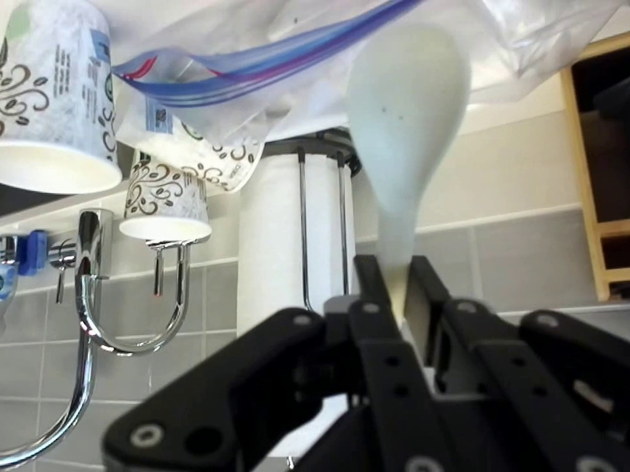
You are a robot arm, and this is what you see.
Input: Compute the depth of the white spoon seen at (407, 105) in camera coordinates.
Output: From where the picture was taken, the white spoon seen at (407, 105) is about 15.3 cm away.
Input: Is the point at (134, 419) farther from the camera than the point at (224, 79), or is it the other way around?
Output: As for the point at (134, 419) and the point at (224, 79), the farther away is the point at (224, 79).
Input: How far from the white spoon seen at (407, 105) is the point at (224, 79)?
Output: The distance from the point at (224, 79) to the white spoon seen at (407, 105) is 16.1 cm.
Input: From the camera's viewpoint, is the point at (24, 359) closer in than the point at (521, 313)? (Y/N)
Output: N.
